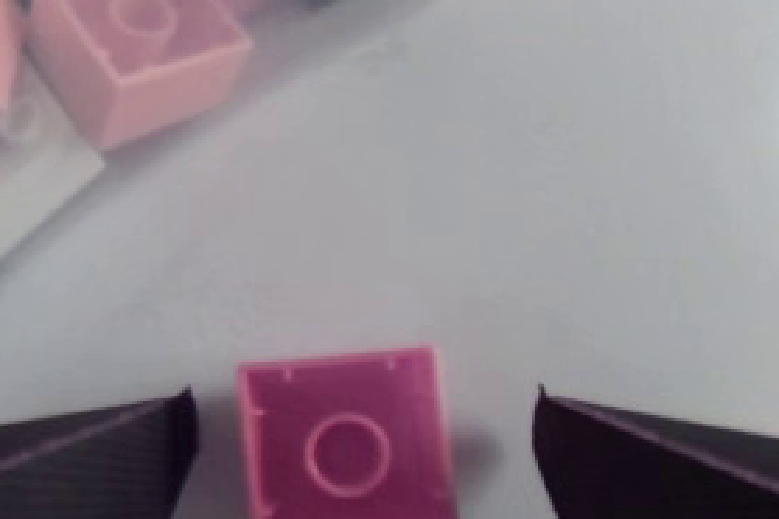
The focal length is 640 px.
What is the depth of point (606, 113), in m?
0.136
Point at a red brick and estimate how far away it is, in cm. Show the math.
Position in the image: (348, 447)
Edges: (245, 465), (448, 444)
Span in the image = √((448 − 245)² + (465 − 444)²) = 204 px
True span ≈ 3.2 cm
Depth = focal length × true span ÷ span in the image = 640 × 3.2 ÷ 204 = 10.0 cm
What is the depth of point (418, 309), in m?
0.122
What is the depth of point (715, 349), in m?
0.122
